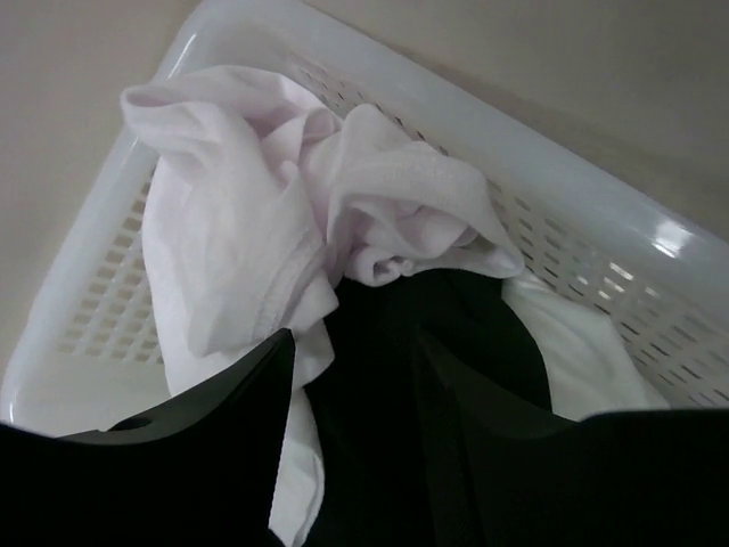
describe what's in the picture A gripper's dark jaws are over a white slotted plastic basket holding crumpled white and black fabric.
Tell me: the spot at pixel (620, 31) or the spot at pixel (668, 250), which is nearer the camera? the spot at pixel (668, 250)
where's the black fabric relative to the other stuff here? The black fabric is in the basket, next to the white cloth.
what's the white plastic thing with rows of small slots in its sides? a laundry-style basket
